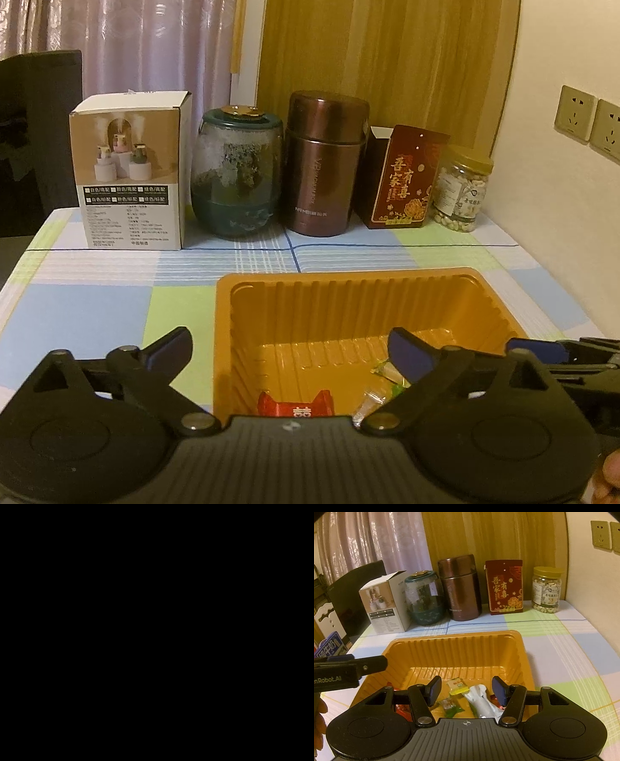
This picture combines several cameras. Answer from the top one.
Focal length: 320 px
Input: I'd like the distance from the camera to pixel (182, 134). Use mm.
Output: 313 mm
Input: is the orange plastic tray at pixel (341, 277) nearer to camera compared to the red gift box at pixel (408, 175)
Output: Yep
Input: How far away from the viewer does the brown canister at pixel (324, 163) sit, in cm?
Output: 40.5 cm
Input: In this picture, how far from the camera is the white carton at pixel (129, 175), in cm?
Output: 30.6 cm
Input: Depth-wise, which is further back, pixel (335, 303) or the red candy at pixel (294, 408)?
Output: Pixel (335, 303)
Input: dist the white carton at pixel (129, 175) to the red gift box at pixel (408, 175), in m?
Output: 0.382 m
